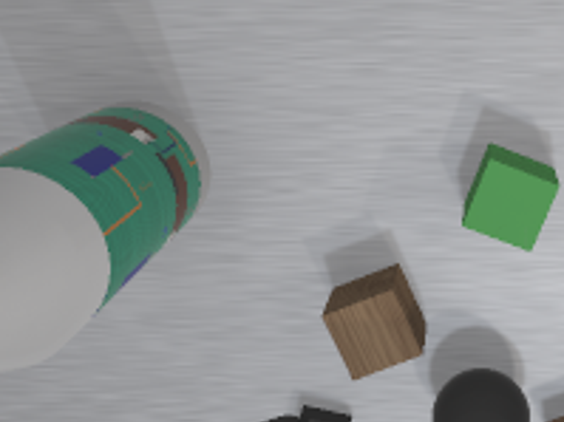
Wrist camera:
How much distance separates the camera from the bottle at (x=1, y=264) in cm? Reply in plain English.

It's roughly 26.6 centimeters from the lens.

Can you tell how far the ball at (x=480, y=417) is from the camera in cm? Reply in plain English.

Around 37.0 centimeters.

closer one? the cube at (x=511, y=196) / the point at (x=230, y=386)
Reply in plain English.

the cube at (x=511, y=196)

the camera and the point at (x=301, y=191) less than 70 centimeters apart? Answer yes or no.

Yes

